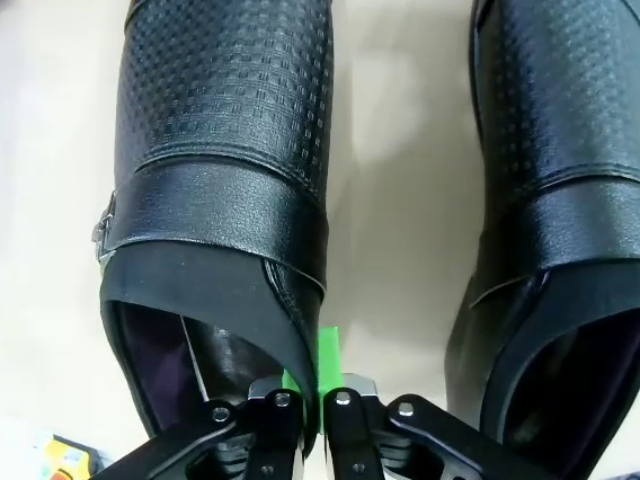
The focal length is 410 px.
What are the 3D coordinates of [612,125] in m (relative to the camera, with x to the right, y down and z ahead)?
(0.088, -0.034, 0.097)

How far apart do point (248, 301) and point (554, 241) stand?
0.08 m

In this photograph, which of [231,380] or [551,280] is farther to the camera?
[231,380]

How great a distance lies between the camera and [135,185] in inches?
4.00

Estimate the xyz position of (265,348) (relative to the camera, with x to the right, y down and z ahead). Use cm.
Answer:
(-1.3, 2.6, 9.6)

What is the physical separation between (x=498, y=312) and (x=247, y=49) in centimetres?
11.0

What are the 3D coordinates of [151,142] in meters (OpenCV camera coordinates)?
(-0.047, -0.027, 0.106)

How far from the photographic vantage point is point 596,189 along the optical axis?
94 mm

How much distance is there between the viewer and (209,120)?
10.3 centimetres

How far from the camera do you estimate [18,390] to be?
0.28 meters

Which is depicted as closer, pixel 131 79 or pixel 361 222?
pixel 131 79

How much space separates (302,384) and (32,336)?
0.26 metres

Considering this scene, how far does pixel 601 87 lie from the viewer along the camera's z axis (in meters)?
0.10

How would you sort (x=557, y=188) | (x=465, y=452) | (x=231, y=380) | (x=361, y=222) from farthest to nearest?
(x=361, y=222)
(x=231, y=380)
(x=557, y=188)
(x=465, y=452)

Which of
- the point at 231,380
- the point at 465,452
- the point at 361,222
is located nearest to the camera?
the point at 465,452

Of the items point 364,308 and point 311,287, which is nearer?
point 311,287

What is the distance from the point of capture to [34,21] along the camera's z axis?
0.16 meters

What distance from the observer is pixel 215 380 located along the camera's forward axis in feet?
0.47

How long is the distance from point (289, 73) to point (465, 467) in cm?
11.7

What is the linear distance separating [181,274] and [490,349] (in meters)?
0.09

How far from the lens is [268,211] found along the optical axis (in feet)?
0.33

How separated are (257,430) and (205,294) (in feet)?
0.12

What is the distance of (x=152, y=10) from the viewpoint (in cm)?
12.0
